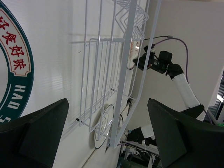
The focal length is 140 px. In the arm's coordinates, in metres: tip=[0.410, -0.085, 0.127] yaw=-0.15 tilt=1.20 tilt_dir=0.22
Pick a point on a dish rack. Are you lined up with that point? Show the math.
Dish rack: pixel (115, 70)
Where the gripper would land if it went straight down: (26, 81)
Offset right in the picture ≈ 0.358 m
Offset up in the picture ≈ -0.136 m, ignoring height (the point only appears above the landing spot because of the viewpoint)
Picture right, in the arm's axes = (cos(yaw), sin(yaw)) = (cos(-0.15), sin(-0.15)) = (0.989, -0.149)
Picture up, in the arm's axes = (-sin(yaw), cos(yaw)) = (0.149, 0.989)
Move = offset right * picture right + offset up * picture up = 0.358 * (0.989, -0.149) + (-0.136) * (0.149, 0.989) = (0.334, -0.188) m
Target = tip + move = (0.410, -0.085) + (0.334, -0.188) = (0.744, -0.273) m
Distance to move = sqrt(0.334^2 + (-0.188)^2) = 0.383 m
Lined up (within 0.02 m)? 0.383 >= 0.02, so no
